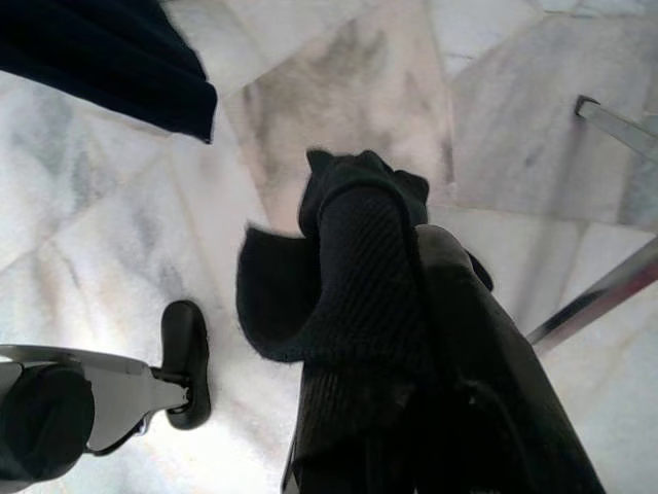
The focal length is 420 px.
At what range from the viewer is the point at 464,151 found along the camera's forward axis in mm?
620

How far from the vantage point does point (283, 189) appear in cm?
64.4

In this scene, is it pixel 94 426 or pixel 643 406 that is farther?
pixel 643 406

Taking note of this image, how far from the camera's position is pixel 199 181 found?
2.159 feet

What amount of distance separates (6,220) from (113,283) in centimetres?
21.9

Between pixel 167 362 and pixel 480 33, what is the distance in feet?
2.211

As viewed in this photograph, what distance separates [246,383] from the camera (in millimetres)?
638

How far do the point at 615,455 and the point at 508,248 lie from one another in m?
0.321

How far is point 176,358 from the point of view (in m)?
0.599

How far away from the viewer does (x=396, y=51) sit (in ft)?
2.081

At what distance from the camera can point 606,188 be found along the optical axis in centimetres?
59.9

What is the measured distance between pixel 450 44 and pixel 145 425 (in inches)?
26.13

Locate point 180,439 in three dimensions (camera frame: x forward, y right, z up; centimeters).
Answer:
(64.4, -23.4, -30.8)

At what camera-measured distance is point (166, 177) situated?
0.664m

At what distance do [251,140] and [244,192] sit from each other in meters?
0.083

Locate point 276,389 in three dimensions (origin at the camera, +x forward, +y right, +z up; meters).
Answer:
(0.634, -0.083, -0.224)

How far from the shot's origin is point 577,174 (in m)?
0.603

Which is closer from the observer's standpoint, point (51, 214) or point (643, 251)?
point (643, 251)

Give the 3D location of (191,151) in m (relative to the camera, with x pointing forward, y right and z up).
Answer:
(0.661, -0.221, 0.144)

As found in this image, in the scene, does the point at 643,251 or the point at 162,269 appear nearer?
the point at 643,251

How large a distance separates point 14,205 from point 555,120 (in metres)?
0.870
